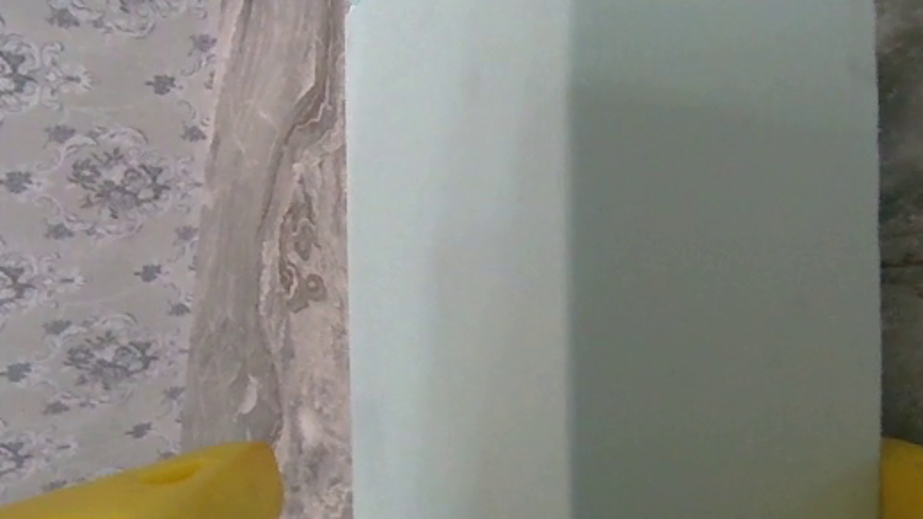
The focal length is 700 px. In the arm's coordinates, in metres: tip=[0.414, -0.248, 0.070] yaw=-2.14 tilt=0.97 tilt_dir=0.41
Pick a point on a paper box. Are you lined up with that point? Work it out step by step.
Paper box: pixel (618, 255)
Where the gripper would land, going straight down: (555, 482)
Gap right in the picture ≈ 0.026 m
Gap up in the picture ≈ 0.031 m
Picture right, in the arm's axes = (cos(yaw), sin(yaw)) = (cos(-2.14), sin(-2.14)) = (-0.539, -0.842)
Picture up, in the arm's axes = (-sin(yaw), cos(yaw)) = (0.842, -0.539)
Move = gap right × picture right + gap up × picture up = 0.026 × (-0.539, -0.842) + 0.031 × (0.842, -0.539) = (0.012, -0.039) m
Goal = tip + move = (0.414, -0.248) + (0.012, -0.039) = (0.426, -0.287) m
Length of the move = √(0.012² + (-0.039)²) = 0.041 m
Lined up (within 0.02 m)? 0.041 ≥ 0.02, so no
